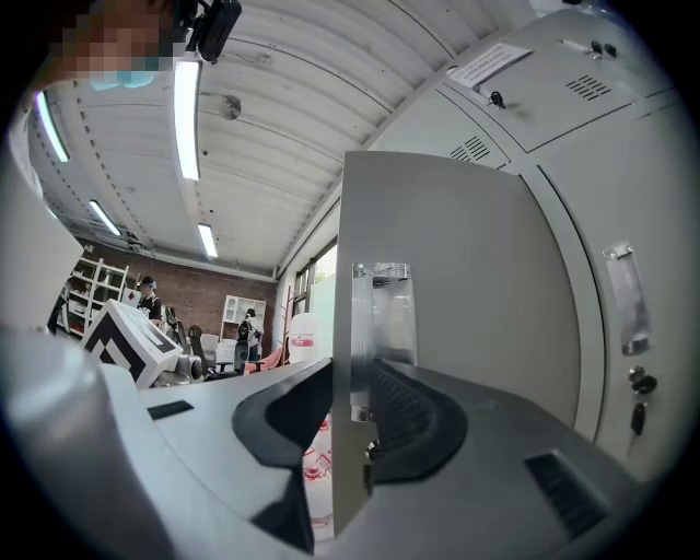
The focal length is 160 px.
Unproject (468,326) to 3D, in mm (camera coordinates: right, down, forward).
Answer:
(91, 38, 110)

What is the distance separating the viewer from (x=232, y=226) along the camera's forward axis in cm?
255.2

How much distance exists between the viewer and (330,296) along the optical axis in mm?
2307

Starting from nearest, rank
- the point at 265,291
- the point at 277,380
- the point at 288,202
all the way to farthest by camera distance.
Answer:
the point at 277,380 < the point at 288,202 < the point at 265,291

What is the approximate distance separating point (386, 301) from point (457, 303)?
0.057 meters

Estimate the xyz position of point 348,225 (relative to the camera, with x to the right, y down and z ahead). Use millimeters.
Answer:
(-3, -43, 131)

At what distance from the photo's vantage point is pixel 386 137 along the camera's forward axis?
469 millimetres

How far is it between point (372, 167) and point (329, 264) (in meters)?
2.518

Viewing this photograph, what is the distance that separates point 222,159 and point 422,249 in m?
2.368

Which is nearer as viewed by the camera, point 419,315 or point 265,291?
point 419,315

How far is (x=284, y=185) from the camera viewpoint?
6.051ft

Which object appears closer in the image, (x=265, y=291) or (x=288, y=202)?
(x=288, y=202)

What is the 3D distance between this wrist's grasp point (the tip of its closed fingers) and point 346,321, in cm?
2.4

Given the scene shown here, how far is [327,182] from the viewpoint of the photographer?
1855 millimetres

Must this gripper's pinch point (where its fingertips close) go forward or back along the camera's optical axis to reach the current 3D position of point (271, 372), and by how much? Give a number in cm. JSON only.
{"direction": "back", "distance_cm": 2.9}

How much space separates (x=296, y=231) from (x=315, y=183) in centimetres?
113.4

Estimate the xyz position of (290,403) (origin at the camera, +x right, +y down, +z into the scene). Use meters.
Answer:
(-0.028, 0.056, 0.062)

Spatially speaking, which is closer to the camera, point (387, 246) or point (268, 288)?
point (387, 246)

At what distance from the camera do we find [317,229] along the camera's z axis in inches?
92.72

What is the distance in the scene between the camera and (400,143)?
1.309 feet

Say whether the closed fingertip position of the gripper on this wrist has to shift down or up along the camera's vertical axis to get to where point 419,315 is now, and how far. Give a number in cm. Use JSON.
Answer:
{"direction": "up", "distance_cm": 2.6}

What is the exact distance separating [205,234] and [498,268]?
3.355 m

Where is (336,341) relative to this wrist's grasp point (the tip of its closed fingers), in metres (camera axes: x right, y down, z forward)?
(-0.004, -0.008, 0.005)

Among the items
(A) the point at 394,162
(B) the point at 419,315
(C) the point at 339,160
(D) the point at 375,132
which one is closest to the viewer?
(B) the point at 419,315

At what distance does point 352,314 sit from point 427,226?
9.4cm

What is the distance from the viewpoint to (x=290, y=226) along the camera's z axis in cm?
268.0

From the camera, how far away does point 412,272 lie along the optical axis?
0.120 metres
